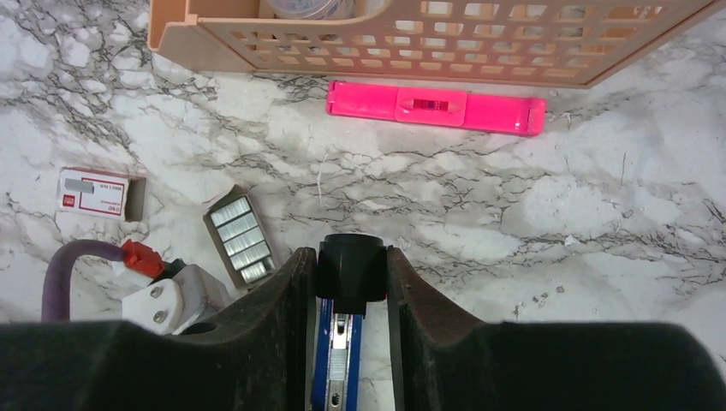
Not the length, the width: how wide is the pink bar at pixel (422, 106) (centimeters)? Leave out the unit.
2.4
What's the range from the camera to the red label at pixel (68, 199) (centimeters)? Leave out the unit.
31.2
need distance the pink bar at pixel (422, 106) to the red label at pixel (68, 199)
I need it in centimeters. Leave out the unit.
30.4
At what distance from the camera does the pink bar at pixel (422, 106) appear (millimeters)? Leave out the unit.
270
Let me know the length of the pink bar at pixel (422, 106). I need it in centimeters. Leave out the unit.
15.7
